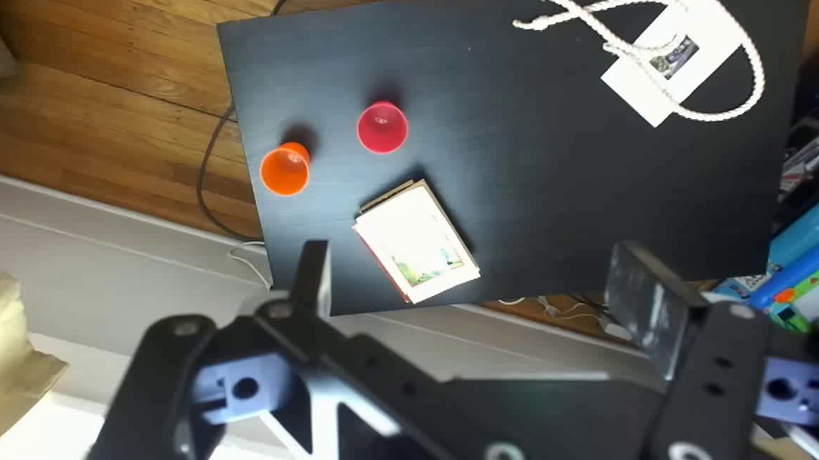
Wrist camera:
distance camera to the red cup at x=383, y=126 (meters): 0.863
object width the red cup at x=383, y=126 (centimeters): 8.2
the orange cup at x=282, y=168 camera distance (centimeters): 87.6
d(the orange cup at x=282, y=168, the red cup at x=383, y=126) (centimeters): 18.4
